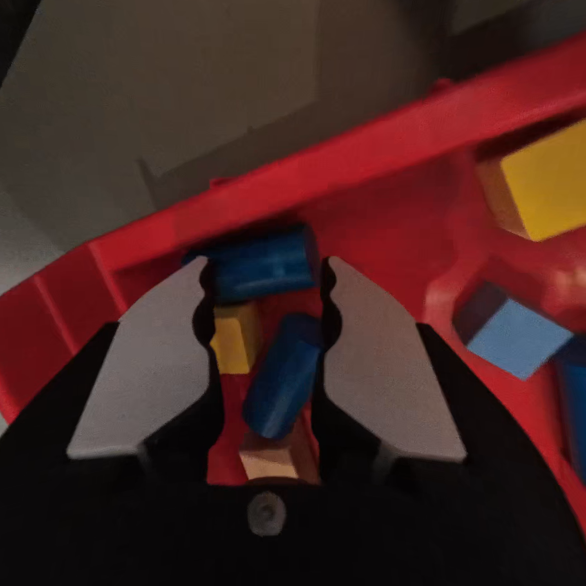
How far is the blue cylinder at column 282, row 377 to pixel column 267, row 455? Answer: Approx. 0.050 m
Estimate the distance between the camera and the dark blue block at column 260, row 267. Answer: Approx. 0.138 m
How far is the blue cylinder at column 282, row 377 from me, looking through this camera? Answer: Approx. 0.155 m
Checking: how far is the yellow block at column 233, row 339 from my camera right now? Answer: Approx. 0.152 m
